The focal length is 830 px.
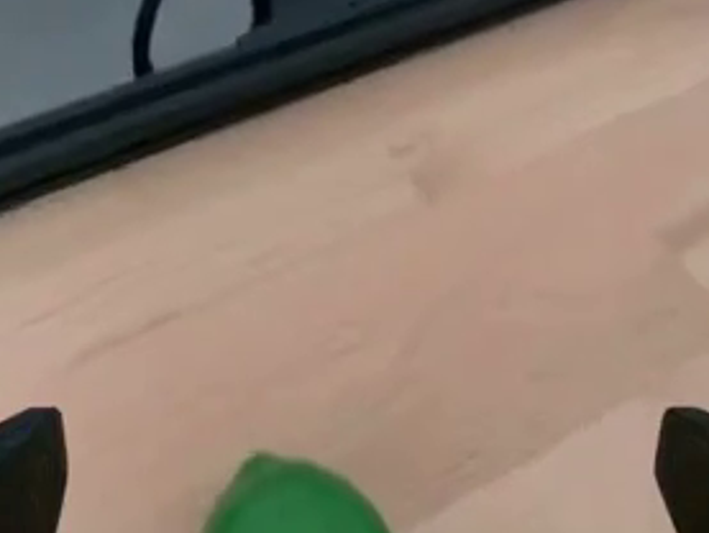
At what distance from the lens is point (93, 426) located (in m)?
0.241

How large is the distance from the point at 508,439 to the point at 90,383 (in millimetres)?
130

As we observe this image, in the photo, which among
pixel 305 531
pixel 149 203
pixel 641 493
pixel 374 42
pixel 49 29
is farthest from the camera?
pixel 49 29

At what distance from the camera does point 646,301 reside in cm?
29.6

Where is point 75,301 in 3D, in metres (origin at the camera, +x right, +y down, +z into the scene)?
(-0.091, 0.011, 0.261)

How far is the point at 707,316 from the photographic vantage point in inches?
11.68

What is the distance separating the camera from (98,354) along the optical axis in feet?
0.830

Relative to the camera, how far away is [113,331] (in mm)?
258

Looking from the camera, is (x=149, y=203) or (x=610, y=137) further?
(x=610, y=137)

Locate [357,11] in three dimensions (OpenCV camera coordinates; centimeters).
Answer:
(0.0, -9.7, 32.2)

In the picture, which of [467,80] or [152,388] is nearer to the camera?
[152,388]

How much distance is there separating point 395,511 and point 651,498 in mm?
80

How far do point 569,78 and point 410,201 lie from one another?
9.6cm

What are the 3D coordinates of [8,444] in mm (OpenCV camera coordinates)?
(-39, 20, 89)

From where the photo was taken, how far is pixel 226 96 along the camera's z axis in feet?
0.965

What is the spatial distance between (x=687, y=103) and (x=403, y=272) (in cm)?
14.9

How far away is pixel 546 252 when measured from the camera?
0.986ft

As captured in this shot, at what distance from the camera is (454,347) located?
0.274 m

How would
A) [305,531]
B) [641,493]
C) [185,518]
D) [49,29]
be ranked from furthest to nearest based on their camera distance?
[49,29] > [641,493] > [185,518] > [305,531]

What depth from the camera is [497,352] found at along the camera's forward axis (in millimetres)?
276

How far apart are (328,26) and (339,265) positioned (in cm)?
9.6

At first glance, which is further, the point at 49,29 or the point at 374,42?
the point at 49,29

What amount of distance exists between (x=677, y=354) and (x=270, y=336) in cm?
13.7
